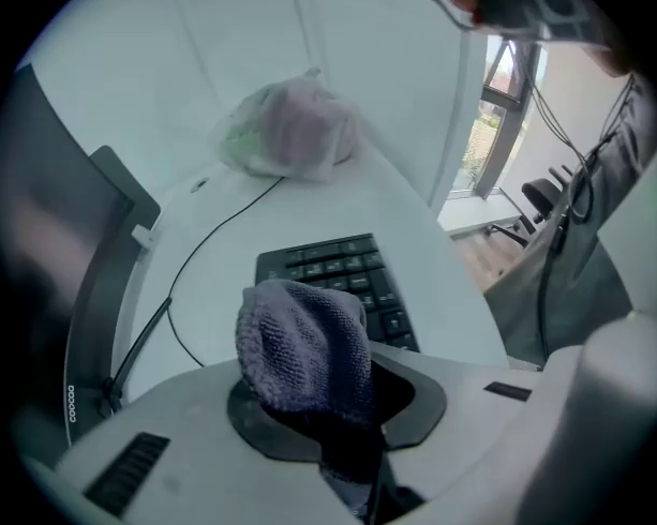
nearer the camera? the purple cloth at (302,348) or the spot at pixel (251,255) The purple cloth at (302,348) is the nearer one.
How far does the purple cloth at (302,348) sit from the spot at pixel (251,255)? Roughly 164 mm.
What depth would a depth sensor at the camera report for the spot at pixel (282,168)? About 252 mm from the camera.
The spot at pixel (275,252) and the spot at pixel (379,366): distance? About 143 mm, straight-line.
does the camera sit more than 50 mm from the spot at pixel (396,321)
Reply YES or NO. YES.
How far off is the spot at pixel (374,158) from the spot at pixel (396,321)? Roughly 293 mm in a straight line.
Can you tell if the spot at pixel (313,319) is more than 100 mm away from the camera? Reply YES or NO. NO.
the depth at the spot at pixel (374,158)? The spot at pixel (374,158) sits about 271 mm away.
